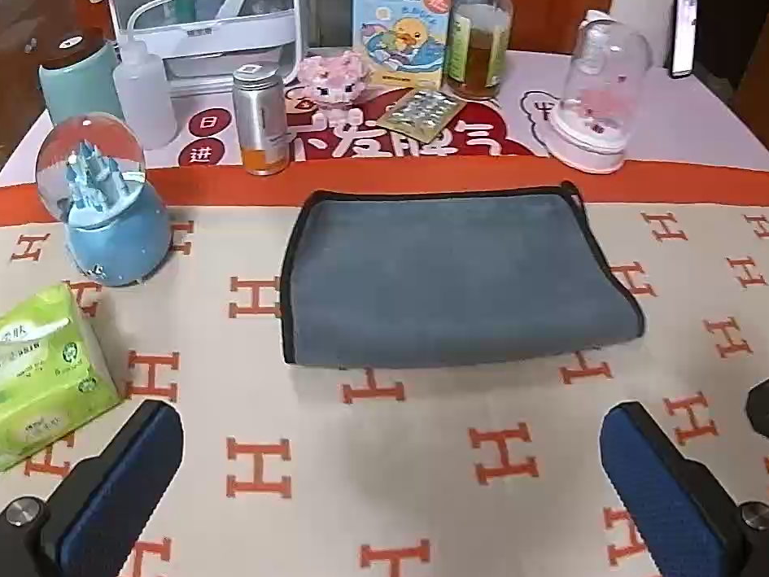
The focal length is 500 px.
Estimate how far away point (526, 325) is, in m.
0.386
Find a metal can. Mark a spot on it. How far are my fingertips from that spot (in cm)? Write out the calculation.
Where the fingertips would meet: at (385, 395), depth ≈ 13.1 cm
Metal can: at (259, 93), depth ≈ 45.2 cm
Ahead = object depth - fingertip depth = 45.2 - 13.1 = 32.1 cm
Right of the fingertips ≈ -12.1 cm
Down from the fingertips ≈ -19.9 cm
Distance = √(ahead² + right² + down²) = √(32.1² + (-12.1)² + (-19.9)²) = 39.7 cm
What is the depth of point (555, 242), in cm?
45.9
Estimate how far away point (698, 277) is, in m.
0.456
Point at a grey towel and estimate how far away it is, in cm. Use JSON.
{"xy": [386, 280], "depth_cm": 42.1}
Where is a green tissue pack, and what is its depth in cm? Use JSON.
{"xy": [24, 379], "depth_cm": 28.1}
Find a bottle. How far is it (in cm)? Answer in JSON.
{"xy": [481, 11], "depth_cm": 55.1}
